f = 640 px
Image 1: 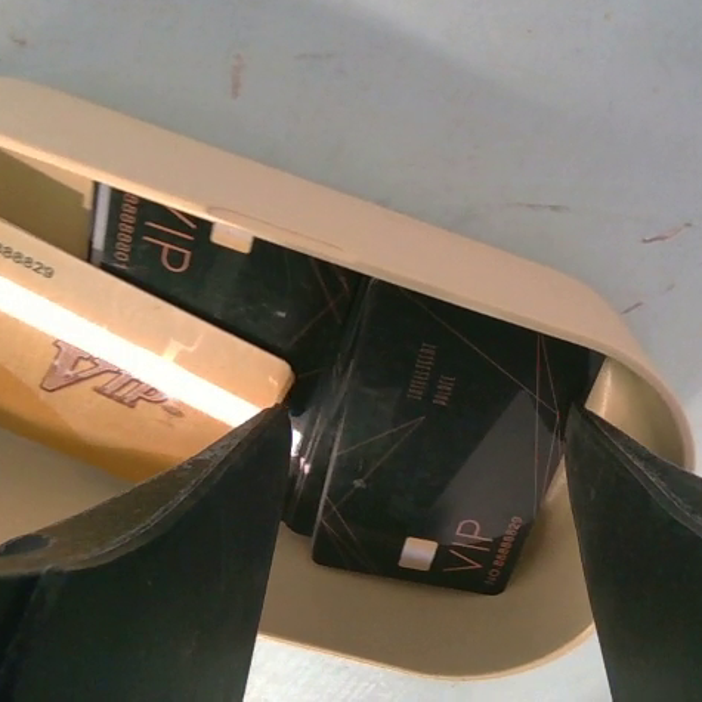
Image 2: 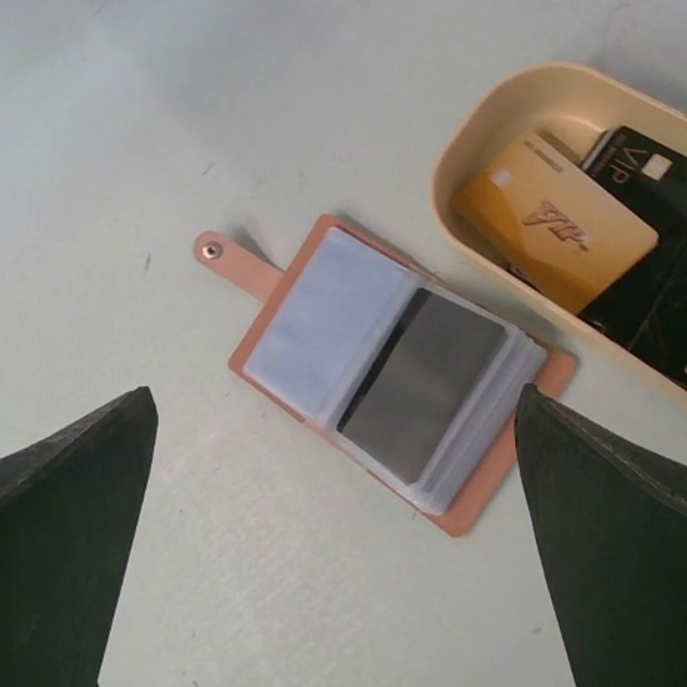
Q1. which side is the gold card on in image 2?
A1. right

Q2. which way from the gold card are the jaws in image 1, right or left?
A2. right

